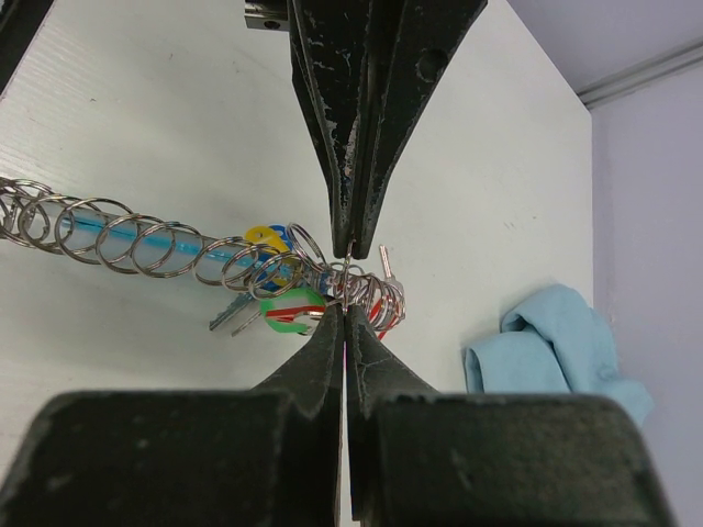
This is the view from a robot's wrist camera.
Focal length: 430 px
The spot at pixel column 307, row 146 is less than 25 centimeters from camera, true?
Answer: No
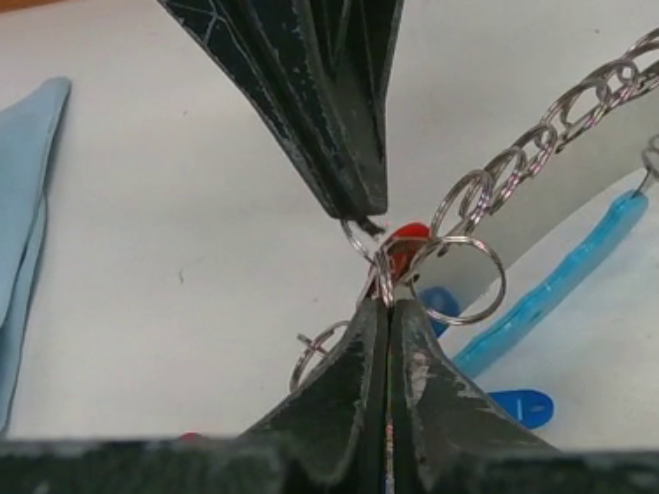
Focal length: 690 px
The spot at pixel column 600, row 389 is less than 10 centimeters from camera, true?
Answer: No
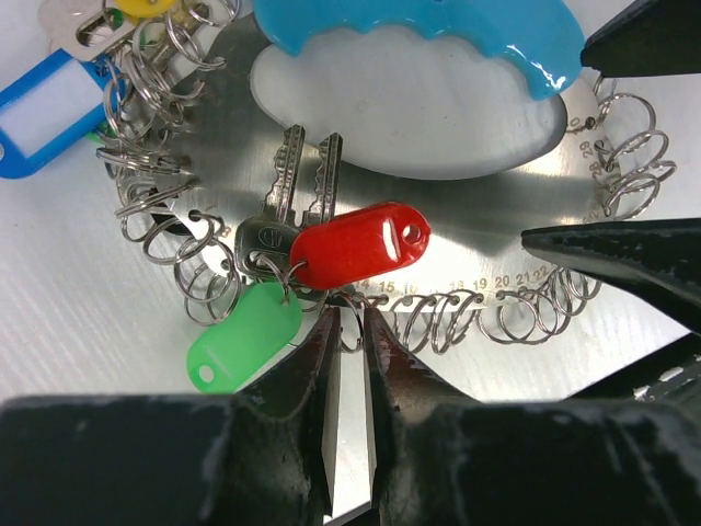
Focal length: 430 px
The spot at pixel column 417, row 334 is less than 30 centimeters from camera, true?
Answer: Yes
